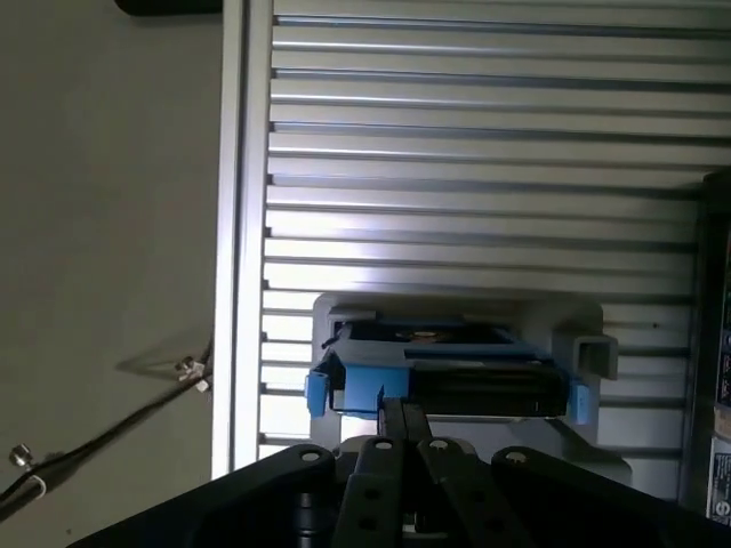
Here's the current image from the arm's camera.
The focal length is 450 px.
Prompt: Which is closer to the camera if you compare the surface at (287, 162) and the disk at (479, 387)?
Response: disk at (479, 387)

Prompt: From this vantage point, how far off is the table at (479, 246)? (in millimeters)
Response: 338

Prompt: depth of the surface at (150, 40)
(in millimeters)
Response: 1125

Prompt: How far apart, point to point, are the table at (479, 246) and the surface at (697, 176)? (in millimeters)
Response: 170

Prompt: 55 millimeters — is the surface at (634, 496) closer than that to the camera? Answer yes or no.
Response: No.

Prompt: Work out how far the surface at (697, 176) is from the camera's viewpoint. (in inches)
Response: 13.1

